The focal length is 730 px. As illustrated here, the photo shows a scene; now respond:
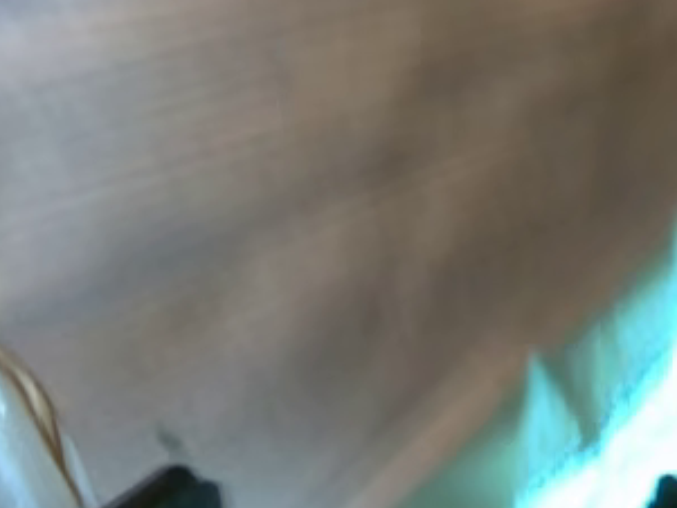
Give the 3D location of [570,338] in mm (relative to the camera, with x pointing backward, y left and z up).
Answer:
(-305, -100, -36)

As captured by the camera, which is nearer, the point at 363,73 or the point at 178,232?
the point at 178,232

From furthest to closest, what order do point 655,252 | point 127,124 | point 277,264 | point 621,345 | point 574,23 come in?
point 655,252 → point 574,23 → point 277,264 → point 127,124 → point 621,345

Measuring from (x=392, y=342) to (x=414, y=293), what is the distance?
0.02m

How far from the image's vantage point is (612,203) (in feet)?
1.03

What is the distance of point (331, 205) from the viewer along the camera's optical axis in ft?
0.81

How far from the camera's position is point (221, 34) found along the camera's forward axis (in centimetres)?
22.4

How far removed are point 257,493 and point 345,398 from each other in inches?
1.63

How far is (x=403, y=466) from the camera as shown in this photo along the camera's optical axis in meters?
0.27

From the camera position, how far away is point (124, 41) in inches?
8.31

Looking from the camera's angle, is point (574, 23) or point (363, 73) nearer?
point (363, 73)

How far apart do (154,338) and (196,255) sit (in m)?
0.03

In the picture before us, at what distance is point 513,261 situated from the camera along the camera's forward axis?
287mm

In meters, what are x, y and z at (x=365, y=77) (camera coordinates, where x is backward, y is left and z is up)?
(-0.249, -0.010, 0.060)

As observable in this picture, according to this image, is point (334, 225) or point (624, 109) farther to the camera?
point (624, 109)

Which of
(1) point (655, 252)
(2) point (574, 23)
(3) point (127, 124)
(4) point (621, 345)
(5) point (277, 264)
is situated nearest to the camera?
(4) point (621, 345)

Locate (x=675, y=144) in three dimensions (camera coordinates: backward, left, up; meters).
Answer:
(-0.332, -0.161, 0.052)

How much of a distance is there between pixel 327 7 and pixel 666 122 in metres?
0.18

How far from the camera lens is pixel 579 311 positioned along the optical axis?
0.31 m

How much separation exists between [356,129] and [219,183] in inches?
2.03

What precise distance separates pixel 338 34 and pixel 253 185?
0.192 ft

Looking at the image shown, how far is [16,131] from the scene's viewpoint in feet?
0.66

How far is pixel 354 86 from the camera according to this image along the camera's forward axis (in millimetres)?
247
